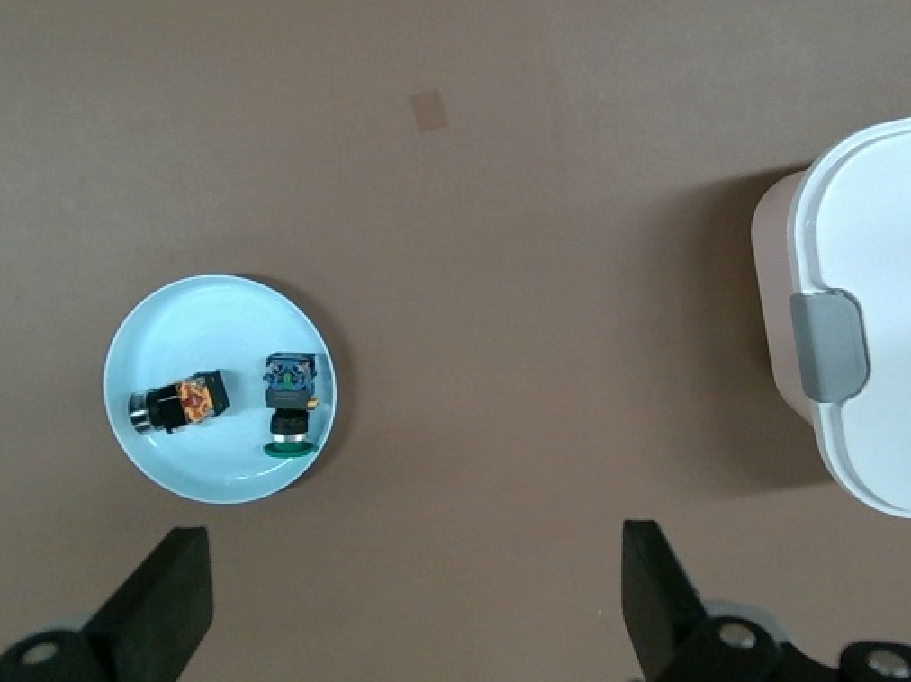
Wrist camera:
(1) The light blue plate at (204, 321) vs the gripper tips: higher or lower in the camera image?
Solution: higher
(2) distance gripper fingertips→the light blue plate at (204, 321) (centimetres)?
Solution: 44.3
